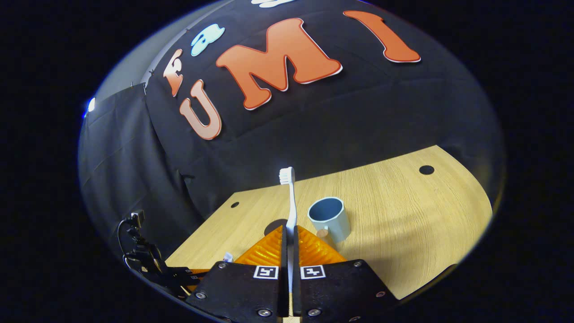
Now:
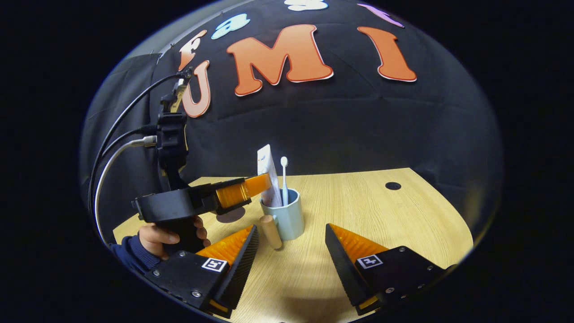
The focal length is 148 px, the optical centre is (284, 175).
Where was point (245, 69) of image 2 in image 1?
[246, 80]
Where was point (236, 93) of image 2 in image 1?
[247, 108]
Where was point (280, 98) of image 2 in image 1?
[294, 103]
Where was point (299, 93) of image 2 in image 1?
[313, 94]
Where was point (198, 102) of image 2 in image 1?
[209, 124]
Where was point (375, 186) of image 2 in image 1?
[409, 173]
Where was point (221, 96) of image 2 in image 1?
[231, 113]
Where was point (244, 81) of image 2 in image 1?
[250, 93]
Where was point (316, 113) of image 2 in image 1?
[336, 111]
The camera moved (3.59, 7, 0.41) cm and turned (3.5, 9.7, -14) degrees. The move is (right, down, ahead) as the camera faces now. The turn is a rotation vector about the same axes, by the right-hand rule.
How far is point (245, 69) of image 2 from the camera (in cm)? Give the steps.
Same point in image 1: (246, 80)
Lens distortion: too large to triangulate
Depth by eye ≈ 43.1 cm
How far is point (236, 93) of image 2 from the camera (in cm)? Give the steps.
Same point in image 1: (247, 108)
Lens distortion: too large to triangulate
Depth by eye ≈ 49.9 cm
